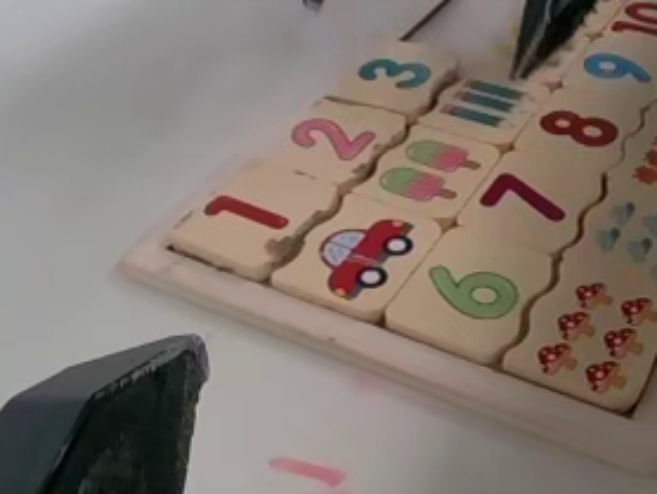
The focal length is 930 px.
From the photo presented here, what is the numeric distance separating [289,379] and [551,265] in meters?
0.07

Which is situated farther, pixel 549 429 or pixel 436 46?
pixel 436 46

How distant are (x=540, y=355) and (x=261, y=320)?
2.37 inches

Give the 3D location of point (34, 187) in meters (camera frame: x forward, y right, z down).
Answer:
(0.246, -0.074, -0.015)

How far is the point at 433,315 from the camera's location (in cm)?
20.0

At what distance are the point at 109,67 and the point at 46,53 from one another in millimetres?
23

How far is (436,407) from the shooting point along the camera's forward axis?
18.4 centimetres

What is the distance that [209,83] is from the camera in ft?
0.93

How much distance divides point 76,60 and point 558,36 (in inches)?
5.84

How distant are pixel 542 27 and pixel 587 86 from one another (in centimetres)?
3.9

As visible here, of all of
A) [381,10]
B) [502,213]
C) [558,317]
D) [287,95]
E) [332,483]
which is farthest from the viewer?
[381,10]

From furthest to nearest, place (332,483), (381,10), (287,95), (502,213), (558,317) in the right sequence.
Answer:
(381,10), (287,95), (502,213), (558,317), (332,483)

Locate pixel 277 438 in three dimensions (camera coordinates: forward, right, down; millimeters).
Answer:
(181, -9, 37)

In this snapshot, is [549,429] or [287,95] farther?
[287,95]

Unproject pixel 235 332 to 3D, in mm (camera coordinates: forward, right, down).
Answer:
(204, -20, 18)

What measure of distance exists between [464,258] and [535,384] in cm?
3.8

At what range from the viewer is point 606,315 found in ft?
0.65

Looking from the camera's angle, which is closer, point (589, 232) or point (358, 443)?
point (358, 443)

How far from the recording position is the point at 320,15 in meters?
0.32

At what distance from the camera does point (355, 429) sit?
0.18 meters

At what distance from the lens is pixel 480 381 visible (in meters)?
0.19

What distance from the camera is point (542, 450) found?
175mm

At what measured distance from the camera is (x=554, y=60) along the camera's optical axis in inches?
11.12
